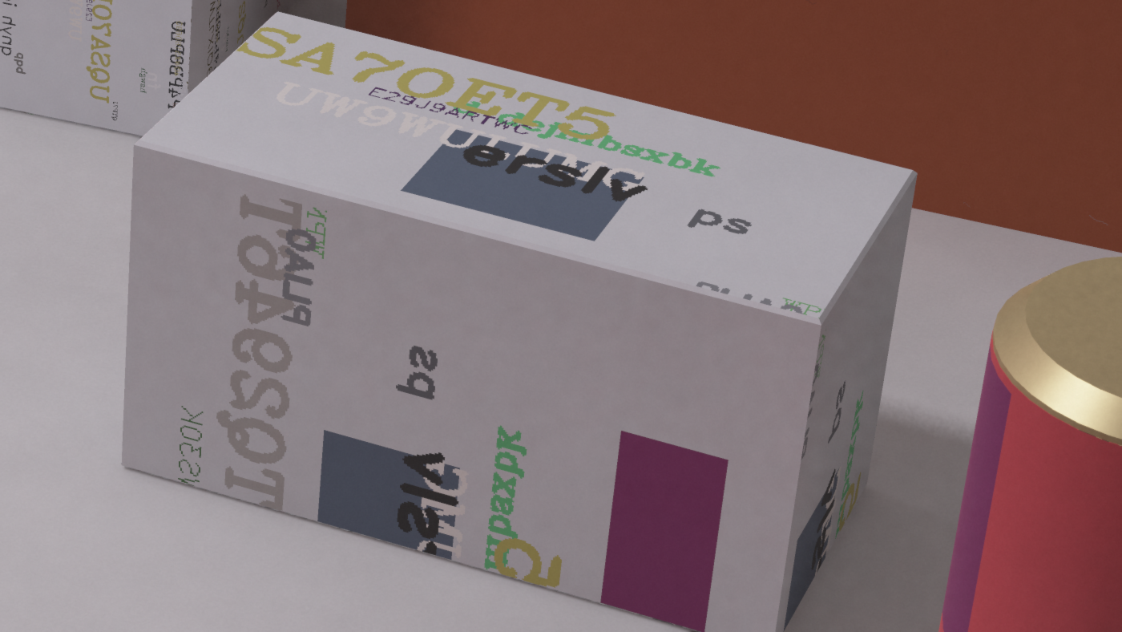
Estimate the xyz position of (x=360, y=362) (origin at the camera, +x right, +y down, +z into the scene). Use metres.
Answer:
(-0.038, 0.009, 0.681)

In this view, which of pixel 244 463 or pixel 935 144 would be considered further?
pixel 935 144

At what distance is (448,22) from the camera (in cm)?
84.8

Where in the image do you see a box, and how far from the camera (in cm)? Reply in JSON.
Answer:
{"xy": [511, 322], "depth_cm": 66.5}

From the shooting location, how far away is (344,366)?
683 millimetres

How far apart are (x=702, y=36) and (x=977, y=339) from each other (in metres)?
0.100

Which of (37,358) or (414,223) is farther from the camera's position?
(37,358)

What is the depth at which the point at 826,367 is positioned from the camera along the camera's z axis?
65.8cm

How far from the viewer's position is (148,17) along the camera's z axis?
2.677ft

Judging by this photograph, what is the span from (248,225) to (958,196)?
0.712 feet

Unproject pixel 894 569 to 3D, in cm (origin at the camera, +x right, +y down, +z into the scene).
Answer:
(6.5, 4.9, 70.8)

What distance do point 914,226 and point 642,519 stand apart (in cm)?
17.8

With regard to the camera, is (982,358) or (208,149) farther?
(982,358)

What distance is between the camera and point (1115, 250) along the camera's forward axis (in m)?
0.828

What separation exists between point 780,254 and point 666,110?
0.058m

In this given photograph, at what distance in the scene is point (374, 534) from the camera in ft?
2.292

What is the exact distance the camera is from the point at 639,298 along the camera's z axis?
2.143 ft

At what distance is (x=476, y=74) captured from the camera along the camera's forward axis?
71.3 centimetres
